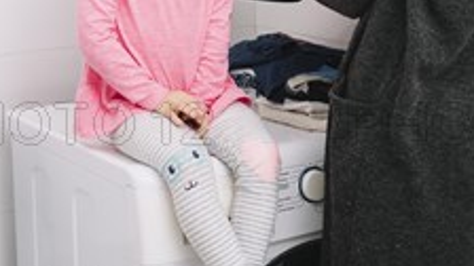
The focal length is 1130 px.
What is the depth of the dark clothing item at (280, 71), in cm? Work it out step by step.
Edge pixels: (229, 54), (334, 83)
Physical size ≈ 19.1 cm
Size in the image = sqrt((334 - 229)^2 + (83 - 54)^2) = 109 px
Distance = focal length * physical size / size in the image = 1130 * 19.1 / 109 = 198.0 cm
